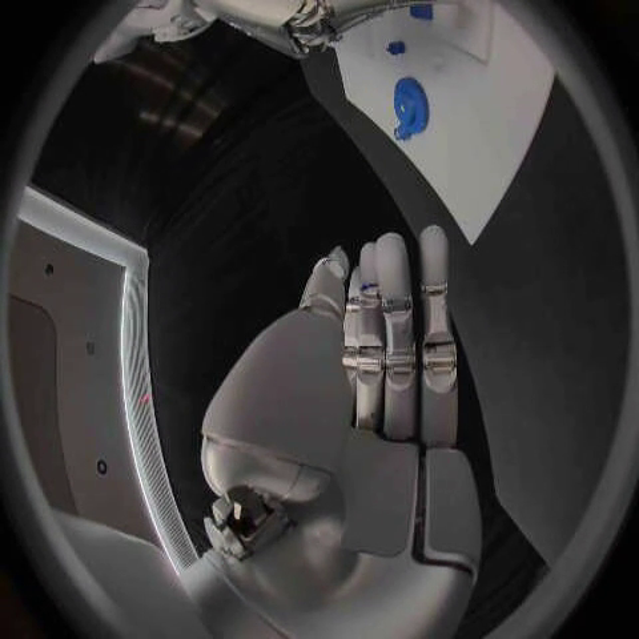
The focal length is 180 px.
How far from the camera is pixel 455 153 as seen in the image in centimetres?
12.9

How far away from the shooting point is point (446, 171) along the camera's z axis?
0.158 meters

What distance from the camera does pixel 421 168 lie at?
20.3cm

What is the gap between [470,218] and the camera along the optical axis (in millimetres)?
154
